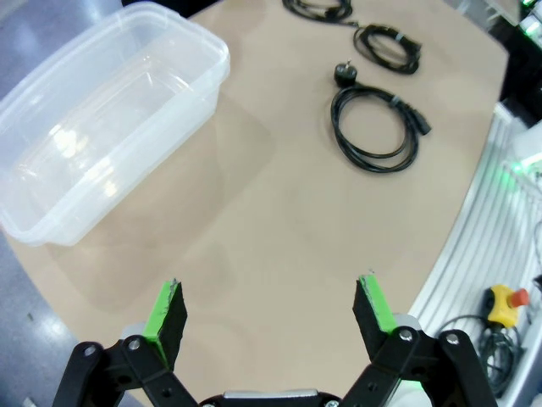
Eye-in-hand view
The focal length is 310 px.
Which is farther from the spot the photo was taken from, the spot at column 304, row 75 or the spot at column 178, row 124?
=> The spot at column 304, row 75
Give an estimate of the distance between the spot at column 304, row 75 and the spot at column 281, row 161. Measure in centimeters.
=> About 17.4 centimeters
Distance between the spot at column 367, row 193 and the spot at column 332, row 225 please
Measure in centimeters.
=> About 7.4 centimeters
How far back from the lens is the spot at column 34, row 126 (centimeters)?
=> About 34.5 centimeters
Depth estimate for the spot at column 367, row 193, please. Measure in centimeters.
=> About 42.4 centimeters
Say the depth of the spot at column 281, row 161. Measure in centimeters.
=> About 42.2 centimeters
